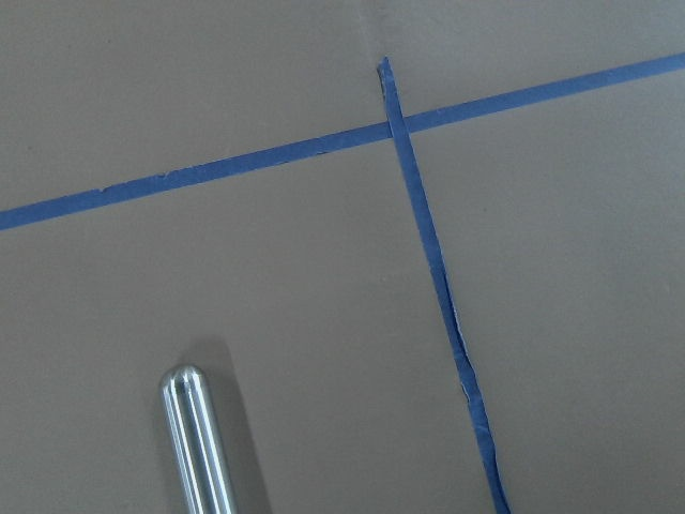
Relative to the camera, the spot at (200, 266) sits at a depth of 271 millimetres.
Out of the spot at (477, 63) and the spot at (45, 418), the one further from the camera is the spot at (477, 63).
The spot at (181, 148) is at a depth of 273 millimetres.
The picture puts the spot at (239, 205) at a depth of 275 millimetres.
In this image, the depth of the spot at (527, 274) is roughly 295 millimetres.
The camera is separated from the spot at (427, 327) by 285 millimetres.
